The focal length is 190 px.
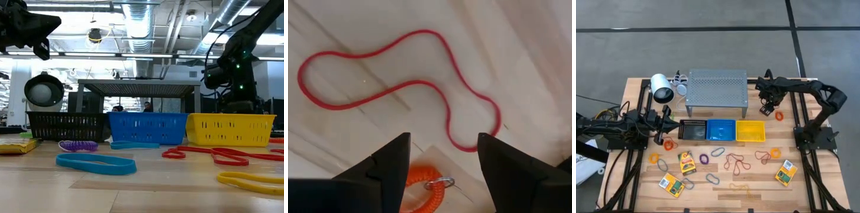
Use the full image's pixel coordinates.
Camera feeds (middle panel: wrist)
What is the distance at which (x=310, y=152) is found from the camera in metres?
0.12

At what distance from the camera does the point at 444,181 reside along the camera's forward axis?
0.15 meters

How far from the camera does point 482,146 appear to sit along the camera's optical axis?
0.319ft

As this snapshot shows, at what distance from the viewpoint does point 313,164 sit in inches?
4.96

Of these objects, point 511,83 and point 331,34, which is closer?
point 331,34

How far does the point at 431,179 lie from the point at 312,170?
0.274 ft

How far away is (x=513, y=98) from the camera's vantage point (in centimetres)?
13.7

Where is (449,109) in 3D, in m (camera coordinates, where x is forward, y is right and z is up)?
(0.131, 0.013, -0.002)

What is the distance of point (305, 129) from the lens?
115 millimetres

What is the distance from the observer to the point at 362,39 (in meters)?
0.10

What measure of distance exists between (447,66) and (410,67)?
2.3cm

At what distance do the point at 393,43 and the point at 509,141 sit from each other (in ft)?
0.37

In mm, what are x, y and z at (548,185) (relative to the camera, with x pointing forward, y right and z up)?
(55, 34, -22)

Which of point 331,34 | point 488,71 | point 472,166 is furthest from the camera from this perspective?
point 472,166

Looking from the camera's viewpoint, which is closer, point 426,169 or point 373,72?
point 373,72

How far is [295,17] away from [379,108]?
0.206ft

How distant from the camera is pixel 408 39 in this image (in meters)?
0.11
